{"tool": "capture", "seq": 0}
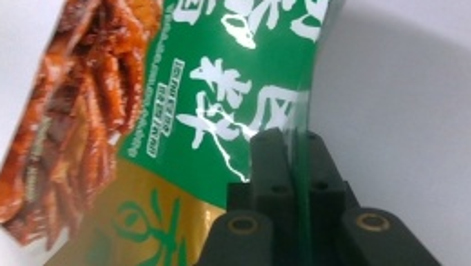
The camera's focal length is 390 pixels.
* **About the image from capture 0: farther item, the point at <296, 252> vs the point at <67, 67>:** the point at <67, 67>
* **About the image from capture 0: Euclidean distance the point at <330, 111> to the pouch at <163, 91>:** 6.6 cm
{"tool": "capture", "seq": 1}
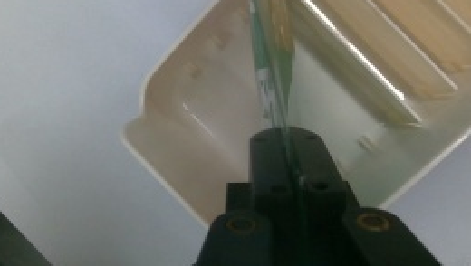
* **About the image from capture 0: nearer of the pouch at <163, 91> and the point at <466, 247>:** the point at <466, 247>
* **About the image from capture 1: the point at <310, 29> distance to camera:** 26.7 cm
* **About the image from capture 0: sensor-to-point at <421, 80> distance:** 14.3 cm
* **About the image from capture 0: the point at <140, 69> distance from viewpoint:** 16.7 cm
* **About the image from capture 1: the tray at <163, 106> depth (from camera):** 27.6 cm
